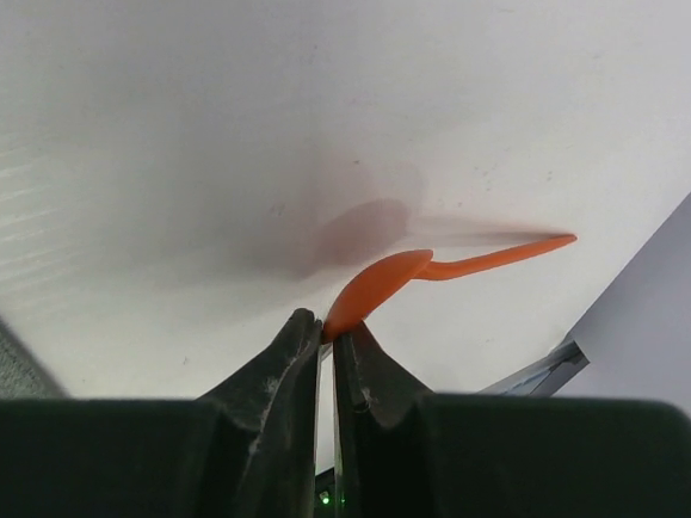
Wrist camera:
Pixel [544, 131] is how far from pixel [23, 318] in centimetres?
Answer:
16.6 cm
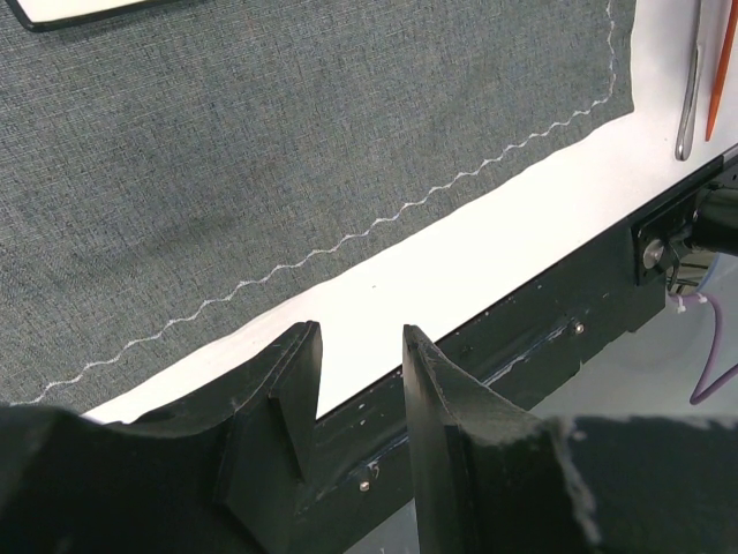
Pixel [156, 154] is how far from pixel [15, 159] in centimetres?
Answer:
5.5 cm
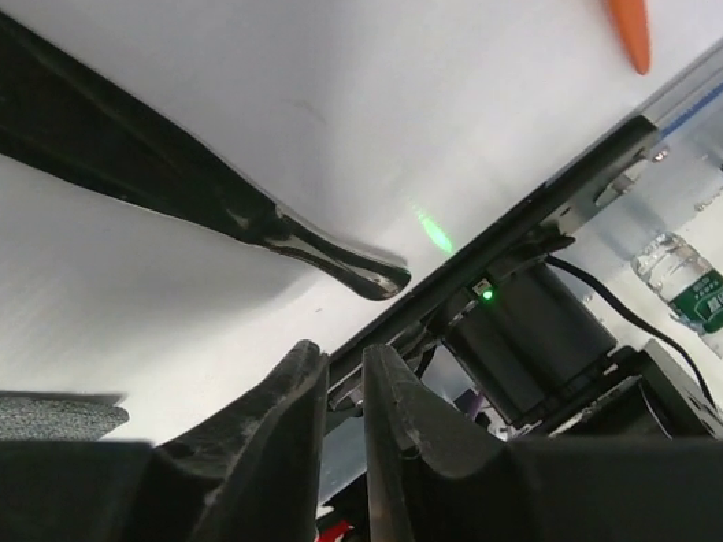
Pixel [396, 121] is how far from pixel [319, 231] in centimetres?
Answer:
3.4 cm
